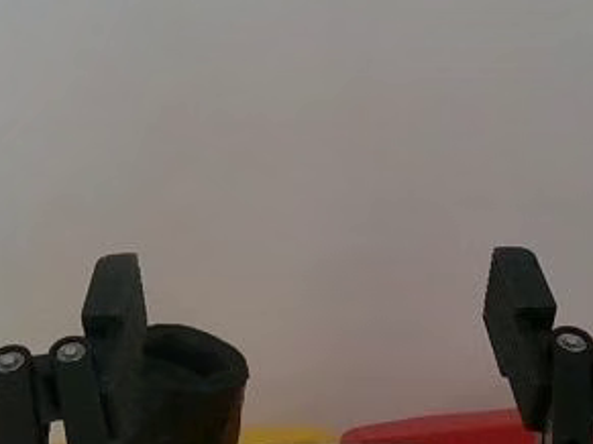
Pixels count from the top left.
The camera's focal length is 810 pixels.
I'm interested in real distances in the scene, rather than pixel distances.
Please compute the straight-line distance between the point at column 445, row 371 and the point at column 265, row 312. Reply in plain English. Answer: Straight-line distance, the point at column 445, row 371 to the point at column 265, row 312: 12.7 cm.
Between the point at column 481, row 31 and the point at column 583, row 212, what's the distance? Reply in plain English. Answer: distance from the point at column 481, row 31 to the point at column 583, row 212 is roughly 14.1 cm
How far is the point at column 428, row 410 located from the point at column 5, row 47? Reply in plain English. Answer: Straight-line distance, the point at column 428, row 410 to the point at column 5, row 47: 33.6 cm.
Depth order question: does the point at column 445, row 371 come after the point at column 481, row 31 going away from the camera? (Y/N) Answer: Y
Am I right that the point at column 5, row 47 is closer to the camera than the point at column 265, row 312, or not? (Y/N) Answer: Y
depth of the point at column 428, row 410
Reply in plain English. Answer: The depth at the point at column 428, row 410 is 52.2 cm.
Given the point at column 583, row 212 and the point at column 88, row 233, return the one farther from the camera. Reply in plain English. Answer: From the camera's viewpoint, the farther of the point at column 583, row 212 and the point at column 88, row 233 is the point at column 583, row 212.
